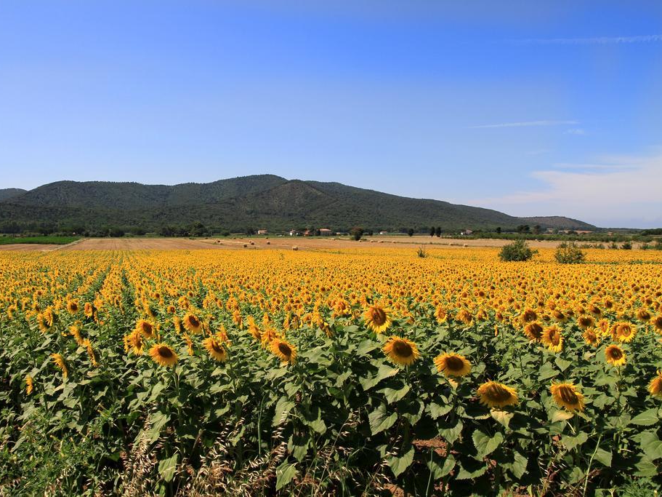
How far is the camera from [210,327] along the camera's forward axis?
5.91m

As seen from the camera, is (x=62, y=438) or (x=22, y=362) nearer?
(x=62, y=438)

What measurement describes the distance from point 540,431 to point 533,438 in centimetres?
28

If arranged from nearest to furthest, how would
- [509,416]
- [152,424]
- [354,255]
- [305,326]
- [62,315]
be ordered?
[509,416] → [152,424] → [305,326] → [62,315] → [354,255]

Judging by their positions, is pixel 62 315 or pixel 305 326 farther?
pixel 62 315

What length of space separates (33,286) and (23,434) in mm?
8928

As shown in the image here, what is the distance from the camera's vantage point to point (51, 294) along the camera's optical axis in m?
10.5

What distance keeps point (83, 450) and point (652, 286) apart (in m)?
11.6

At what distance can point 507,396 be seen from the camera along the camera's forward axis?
323cm

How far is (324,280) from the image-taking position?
1099 centimetres

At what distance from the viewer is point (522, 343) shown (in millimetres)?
4842

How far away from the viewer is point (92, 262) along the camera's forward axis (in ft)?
88.7

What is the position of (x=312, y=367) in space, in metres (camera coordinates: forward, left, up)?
(4.07, 0.17, -1.12)

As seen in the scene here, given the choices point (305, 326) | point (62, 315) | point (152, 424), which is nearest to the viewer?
point (152, 424)

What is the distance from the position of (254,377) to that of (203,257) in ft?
91.2

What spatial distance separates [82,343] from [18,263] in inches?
922

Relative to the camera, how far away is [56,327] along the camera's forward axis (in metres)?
5.51

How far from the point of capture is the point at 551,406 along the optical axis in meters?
3.64

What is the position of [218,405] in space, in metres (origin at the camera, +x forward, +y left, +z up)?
(4.02, 1.06, -1.48)

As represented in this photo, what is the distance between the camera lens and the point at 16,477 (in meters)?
4.06

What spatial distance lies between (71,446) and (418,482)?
3.26 metres

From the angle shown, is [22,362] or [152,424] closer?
[152,424]

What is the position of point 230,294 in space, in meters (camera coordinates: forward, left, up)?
(10.10, 2.37, -1.08)
